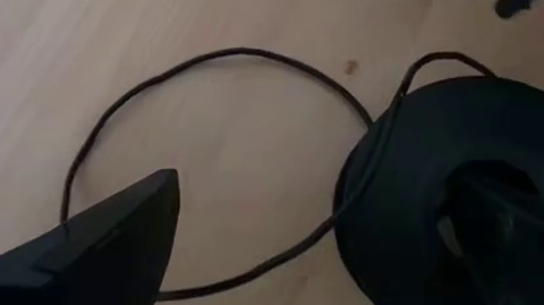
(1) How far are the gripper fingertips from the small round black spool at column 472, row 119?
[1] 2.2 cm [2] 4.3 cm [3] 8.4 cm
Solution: [2]
